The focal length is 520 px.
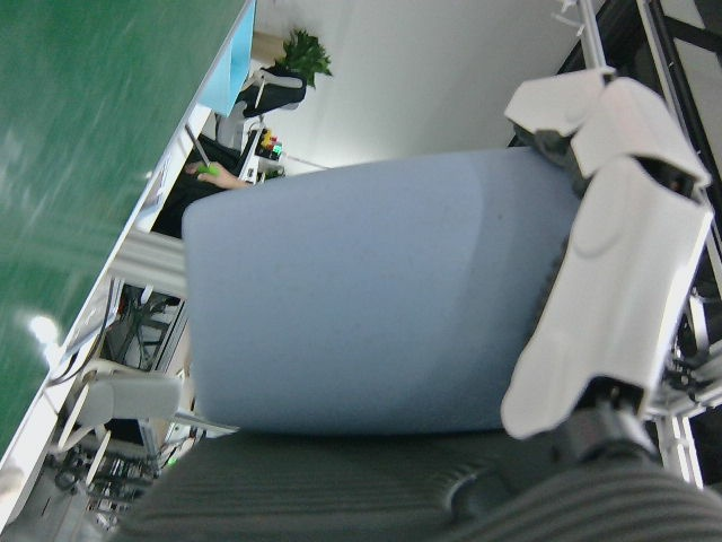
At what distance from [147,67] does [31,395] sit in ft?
0.81

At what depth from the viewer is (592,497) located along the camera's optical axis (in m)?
0.07

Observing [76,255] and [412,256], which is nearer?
[412,256]

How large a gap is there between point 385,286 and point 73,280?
1.069 feet

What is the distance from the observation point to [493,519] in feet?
0.23

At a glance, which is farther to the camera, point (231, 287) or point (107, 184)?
point (107, 184)

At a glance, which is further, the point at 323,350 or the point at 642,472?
the point at 323,350

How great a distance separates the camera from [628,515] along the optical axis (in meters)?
0.06

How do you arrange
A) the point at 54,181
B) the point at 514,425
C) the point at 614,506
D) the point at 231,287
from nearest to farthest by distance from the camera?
the point at 614,506 → the point at 514,425 → the point at 231,287 → the point at 54,181

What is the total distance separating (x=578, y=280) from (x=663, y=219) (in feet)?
0.05

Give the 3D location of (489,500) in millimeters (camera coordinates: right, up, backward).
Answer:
(19, -34, -78)

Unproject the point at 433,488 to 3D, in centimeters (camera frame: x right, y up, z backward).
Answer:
(1.1, -3.3, -8.1)

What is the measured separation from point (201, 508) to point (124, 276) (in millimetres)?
621

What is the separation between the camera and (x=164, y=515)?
0.08 meters

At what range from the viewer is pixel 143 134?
1.368 feet

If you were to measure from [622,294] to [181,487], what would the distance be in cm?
7.8

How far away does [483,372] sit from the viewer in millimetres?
105

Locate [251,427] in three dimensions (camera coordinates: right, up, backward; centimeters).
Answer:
(-2.5, -3.5, -11.9)

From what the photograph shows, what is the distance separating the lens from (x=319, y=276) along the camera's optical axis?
107mm

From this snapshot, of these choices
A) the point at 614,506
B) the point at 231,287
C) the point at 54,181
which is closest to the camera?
the point at 614,506

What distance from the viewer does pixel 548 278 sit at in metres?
0.10

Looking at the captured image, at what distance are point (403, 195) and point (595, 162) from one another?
3.9 centimetres

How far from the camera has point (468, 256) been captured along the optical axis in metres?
0.10
